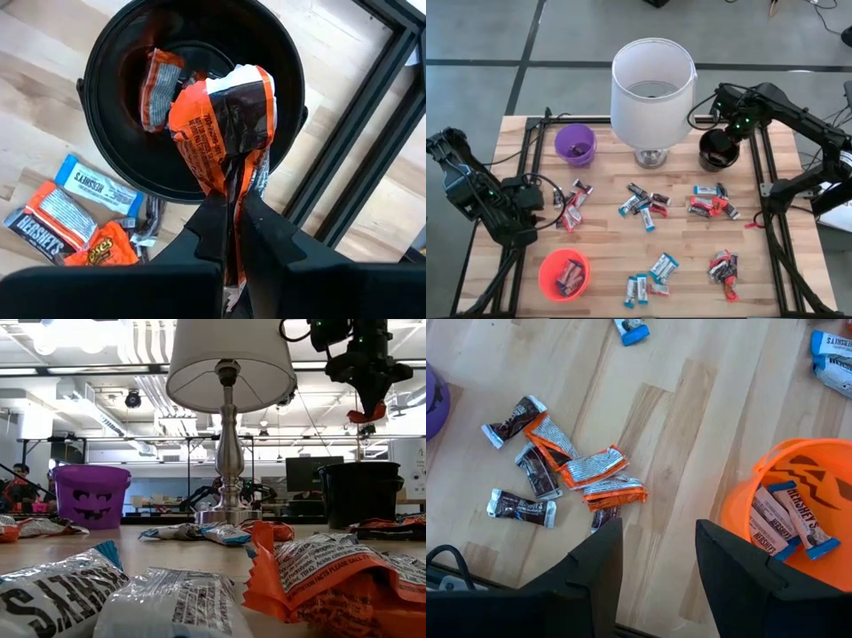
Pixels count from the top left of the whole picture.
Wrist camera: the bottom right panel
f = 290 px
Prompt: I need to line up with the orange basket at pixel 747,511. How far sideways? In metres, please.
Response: About 0.08 m right, I think.

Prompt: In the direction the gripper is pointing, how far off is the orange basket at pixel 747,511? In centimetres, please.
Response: 11 cm from the fingertips.

